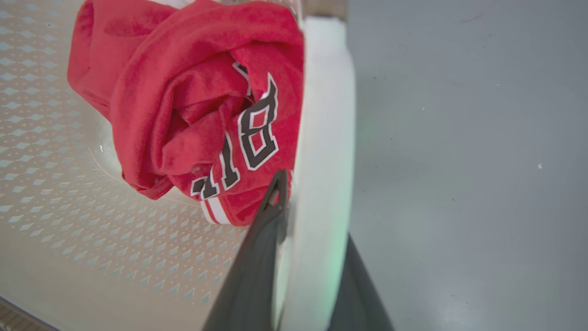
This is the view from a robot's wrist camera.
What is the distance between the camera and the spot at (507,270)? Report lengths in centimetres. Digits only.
21.0
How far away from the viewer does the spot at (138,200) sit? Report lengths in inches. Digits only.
9.6
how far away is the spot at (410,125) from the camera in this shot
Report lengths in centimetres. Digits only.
19.5
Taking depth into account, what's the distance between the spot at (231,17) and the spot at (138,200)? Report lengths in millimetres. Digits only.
218
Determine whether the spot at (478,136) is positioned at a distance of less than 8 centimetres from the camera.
No
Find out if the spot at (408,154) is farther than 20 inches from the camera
No
